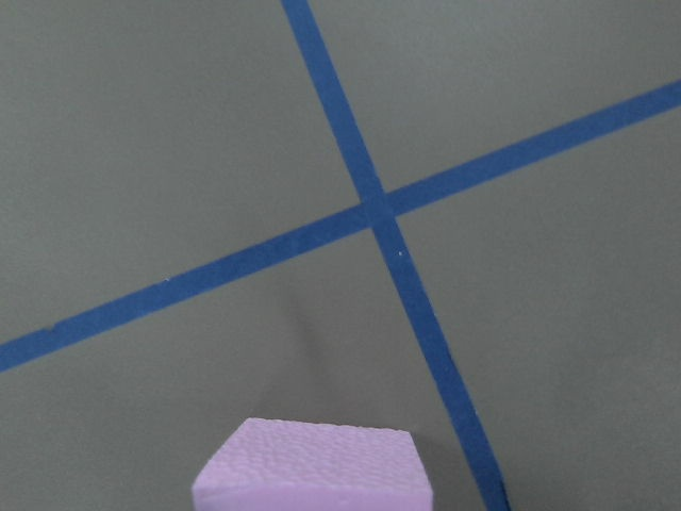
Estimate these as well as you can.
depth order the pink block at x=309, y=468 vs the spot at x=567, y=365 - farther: spot at x=567, y=365
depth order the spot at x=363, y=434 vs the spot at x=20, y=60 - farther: spot at x=20, y=60
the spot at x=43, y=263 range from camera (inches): 8
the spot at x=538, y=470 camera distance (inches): 7
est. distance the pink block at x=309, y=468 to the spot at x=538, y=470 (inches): 4
